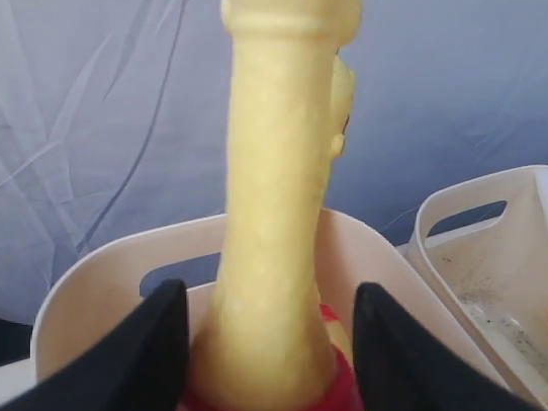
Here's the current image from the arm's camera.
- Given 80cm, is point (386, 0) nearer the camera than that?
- Yes.
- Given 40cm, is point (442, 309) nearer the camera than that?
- Yes.
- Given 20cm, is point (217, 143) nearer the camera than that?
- No.
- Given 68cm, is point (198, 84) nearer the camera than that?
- Yes.
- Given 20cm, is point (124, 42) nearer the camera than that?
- No.
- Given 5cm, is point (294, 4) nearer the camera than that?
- No.
